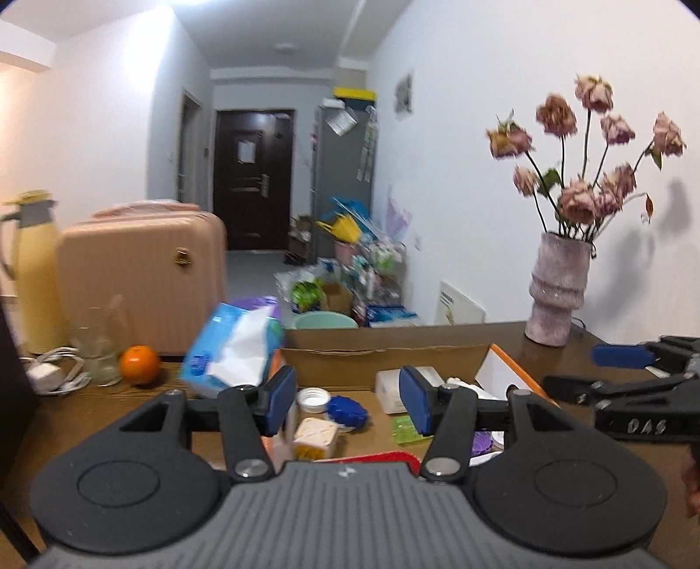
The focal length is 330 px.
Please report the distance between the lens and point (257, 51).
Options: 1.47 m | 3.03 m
3.03 m
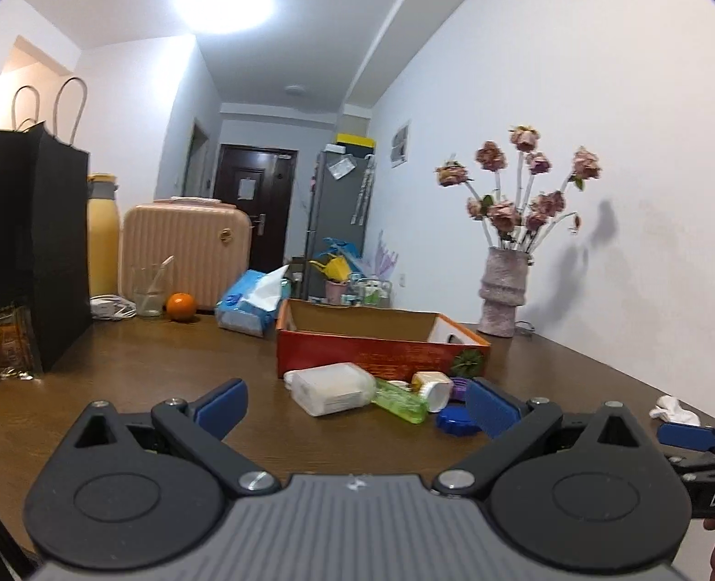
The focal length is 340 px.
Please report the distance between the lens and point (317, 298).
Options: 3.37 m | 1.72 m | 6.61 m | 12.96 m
3.37 m
